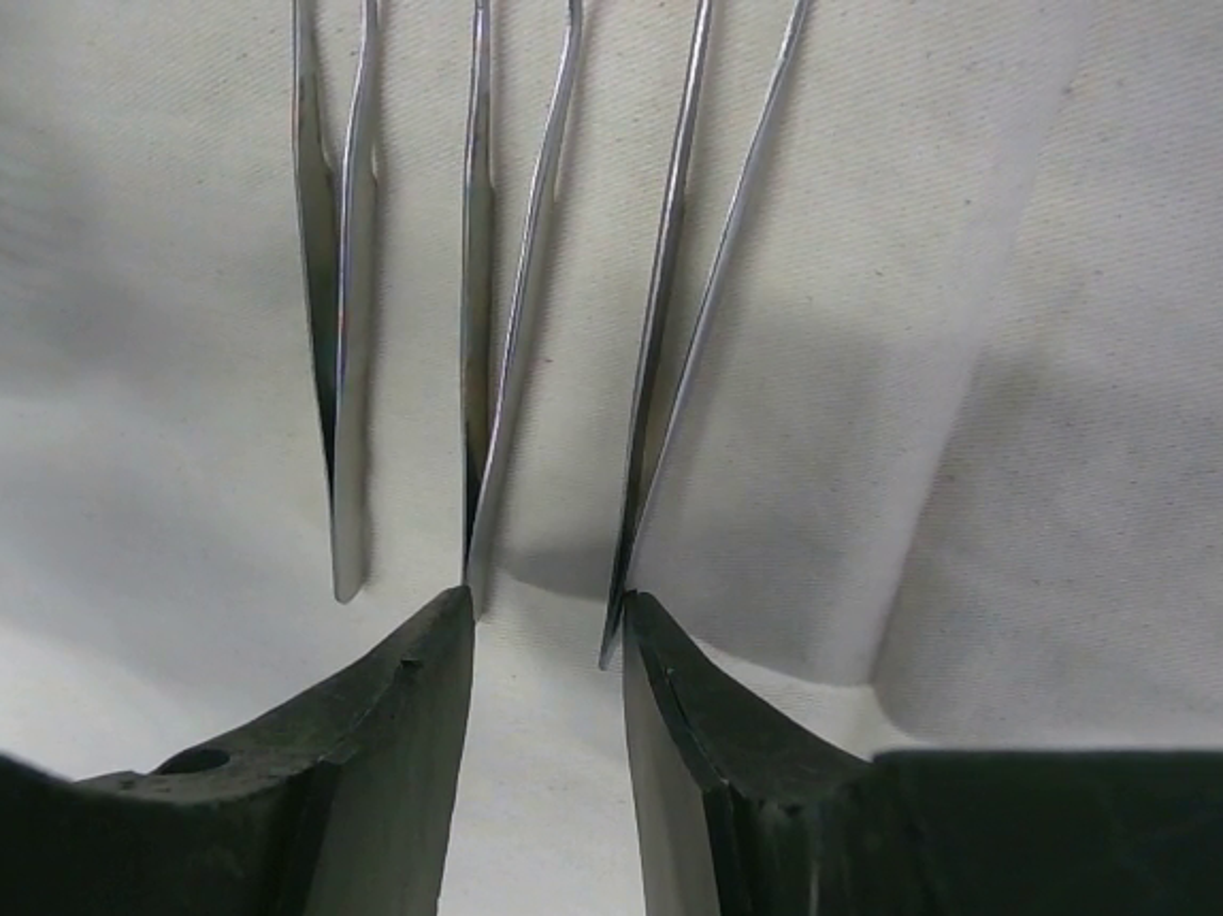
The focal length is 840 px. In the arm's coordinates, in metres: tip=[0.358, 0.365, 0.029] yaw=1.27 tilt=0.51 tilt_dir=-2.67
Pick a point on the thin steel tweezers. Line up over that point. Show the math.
Thin steel tweezers: at (488, 427)
Spot straight below the gripper: (560, 589)
Offset right in the picture ≈ -0.012 m
Offset up in the picture ≈ 0.031 m
Picture right, in the arm's axes = (cos(yaw), sin(yaw)) = (cos(1.27), sin(1.27)) = (0.296, 0.955)
Picture up, in the arm's axes = (-sin(yaw), cos(yaw)) = (-0.955, 0.296)
Move = offset right · picture right + offset up · picture up = -0.012 · (0.296, 0.955) + 0.031 · (-0.955, 0.296) = (-0.033, -0.002) m
Target = tip + move = (0.358, 0.365) + (-0.033, -0.002) = (0.325, 0.363) m
Distance to move = √((-0.033)² + (-0.002)²) = 0.033 m
Lined up before moving (within 0.02 m)? 0.033 ≥ 0.02, so no
